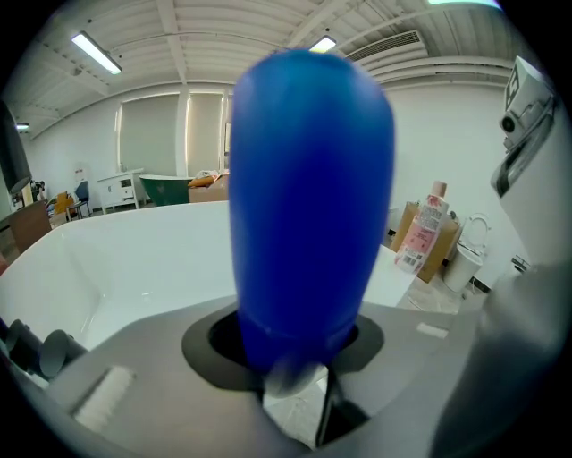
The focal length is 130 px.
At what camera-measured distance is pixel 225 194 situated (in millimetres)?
1838

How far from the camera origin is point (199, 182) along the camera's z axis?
1.731 meters

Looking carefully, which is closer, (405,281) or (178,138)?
(405,281)

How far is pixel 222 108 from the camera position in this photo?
2.464 m

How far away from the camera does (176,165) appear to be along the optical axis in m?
2.475

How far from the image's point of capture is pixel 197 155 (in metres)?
2.707

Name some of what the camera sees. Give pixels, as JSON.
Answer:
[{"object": "blue bottle", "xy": [308, 198]}, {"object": "pink bottle", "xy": [422, 232]}]

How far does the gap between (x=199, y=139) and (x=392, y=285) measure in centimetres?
390.9

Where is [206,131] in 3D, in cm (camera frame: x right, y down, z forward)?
(-182.7, -228.4, 255.9)

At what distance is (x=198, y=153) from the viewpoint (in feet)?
8.847

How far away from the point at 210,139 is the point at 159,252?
11.019 feet

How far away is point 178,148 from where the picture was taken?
2.339 m

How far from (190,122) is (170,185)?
167.3cm

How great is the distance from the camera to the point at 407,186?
5.441ft

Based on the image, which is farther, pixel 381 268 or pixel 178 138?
pixel 178 138

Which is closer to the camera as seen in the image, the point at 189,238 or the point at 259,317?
the point at 259,317

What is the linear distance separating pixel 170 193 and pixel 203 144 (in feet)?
4.808

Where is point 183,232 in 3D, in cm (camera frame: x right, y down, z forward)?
(-47.9, 2.6, 56.0)
